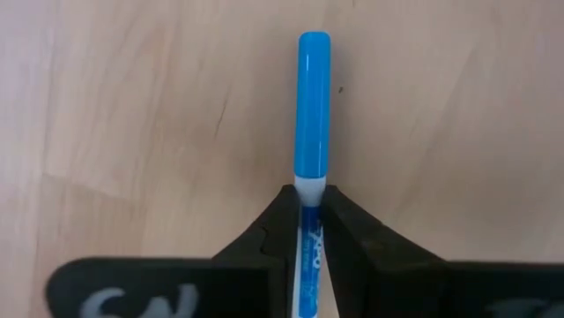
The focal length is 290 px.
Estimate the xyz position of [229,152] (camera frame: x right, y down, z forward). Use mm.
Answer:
(-17, -3, 94)

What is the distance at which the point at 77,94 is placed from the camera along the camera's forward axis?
0.095 m

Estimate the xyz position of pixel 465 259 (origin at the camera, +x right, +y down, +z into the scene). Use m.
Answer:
(0.064, 0.034, 0.098)

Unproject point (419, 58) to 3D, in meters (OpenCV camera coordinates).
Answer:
(0.039, -0.029, 0.082)

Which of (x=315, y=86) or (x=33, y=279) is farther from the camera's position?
(x=33, y=279)

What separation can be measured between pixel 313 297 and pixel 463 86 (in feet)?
0.274

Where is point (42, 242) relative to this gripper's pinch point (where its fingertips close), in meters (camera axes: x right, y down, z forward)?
(-0.103, 0.013, 0.000)

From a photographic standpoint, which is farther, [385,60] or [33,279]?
[33,279]

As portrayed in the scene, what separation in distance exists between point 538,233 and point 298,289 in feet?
0.271

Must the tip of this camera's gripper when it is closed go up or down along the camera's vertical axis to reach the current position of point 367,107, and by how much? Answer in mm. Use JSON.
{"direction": "up", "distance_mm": 35}

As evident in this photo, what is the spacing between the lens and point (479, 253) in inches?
3.85

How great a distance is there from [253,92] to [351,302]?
0.066m

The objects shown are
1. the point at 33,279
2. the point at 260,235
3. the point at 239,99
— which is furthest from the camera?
the point at 33,279

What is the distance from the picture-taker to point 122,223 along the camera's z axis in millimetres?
105

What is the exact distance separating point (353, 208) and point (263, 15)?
62 mm

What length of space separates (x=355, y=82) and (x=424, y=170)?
3.6 cm

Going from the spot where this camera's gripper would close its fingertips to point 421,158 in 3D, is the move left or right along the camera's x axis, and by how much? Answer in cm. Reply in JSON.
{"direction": "right", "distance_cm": 3.3}

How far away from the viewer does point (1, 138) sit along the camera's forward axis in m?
0.098

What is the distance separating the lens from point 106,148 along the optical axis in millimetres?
98

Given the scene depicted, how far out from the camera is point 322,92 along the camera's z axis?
0.087 metres

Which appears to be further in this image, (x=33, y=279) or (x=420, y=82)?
(x=33, y=279)

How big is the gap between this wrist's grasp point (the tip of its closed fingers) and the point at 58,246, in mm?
98

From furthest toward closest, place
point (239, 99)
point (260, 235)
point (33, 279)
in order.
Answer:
point (33, 279)
point (239, 99)
point (260, 235)

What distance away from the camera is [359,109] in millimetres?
87

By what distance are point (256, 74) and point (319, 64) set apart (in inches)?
0.75

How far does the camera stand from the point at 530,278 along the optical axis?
35 millimetres

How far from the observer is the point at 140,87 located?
9.1 cm
